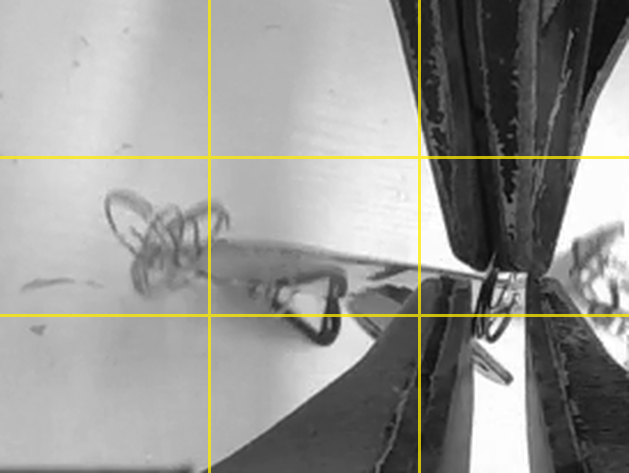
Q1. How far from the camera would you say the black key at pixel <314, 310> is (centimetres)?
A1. 40 cm

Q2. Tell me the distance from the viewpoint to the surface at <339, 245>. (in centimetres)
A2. 40 cm

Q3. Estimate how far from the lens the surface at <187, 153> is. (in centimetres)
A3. 40 cm

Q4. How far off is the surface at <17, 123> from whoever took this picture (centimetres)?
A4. 39 cm

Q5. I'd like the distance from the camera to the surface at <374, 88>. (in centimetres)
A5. 41 cm

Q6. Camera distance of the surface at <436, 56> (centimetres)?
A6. 13 cm

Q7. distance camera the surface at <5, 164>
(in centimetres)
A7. 39 cm

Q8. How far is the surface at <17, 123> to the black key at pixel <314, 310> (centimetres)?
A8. 13 cm

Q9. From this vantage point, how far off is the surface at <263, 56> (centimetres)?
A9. 40 cm

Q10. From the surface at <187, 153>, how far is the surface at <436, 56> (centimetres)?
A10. 27 cm

